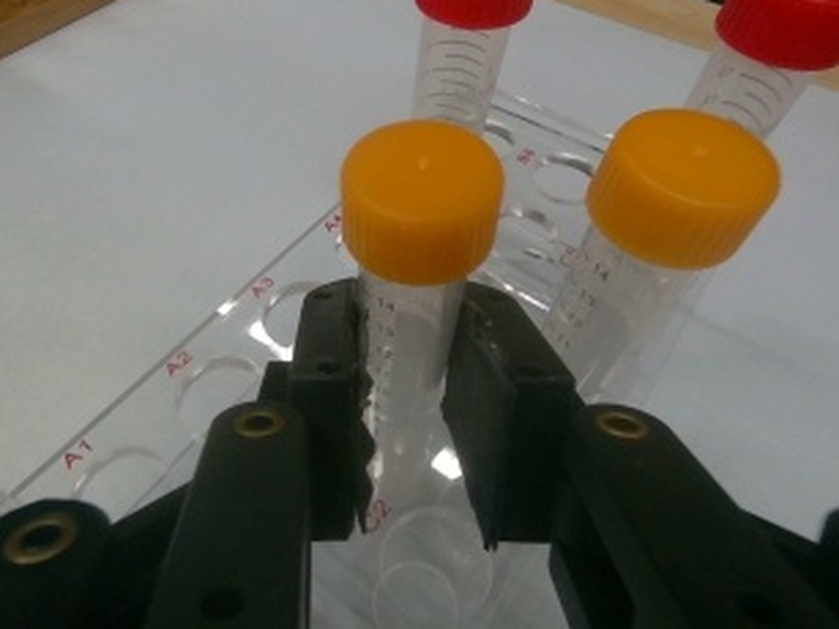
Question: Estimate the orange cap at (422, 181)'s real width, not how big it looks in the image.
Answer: Approx. 16 mm.

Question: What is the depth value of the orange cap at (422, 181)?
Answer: Approx. 59 mm.

